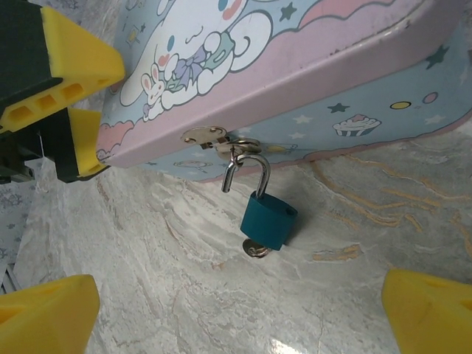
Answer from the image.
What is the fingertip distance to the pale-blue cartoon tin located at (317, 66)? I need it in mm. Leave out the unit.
70
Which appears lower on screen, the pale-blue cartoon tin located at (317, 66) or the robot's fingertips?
the robot's fingertips
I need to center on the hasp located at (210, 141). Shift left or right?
left
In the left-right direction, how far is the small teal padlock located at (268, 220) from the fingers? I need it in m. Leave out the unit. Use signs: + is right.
+0.015
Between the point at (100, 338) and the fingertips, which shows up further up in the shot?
the fingertips
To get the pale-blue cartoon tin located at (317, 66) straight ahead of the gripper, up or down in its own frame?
up
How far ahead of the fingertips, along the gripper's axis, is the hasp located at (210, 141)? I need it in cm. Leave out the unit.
4.8
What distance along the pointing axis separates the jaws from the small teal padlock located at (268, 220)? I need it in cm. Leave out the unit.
4.8
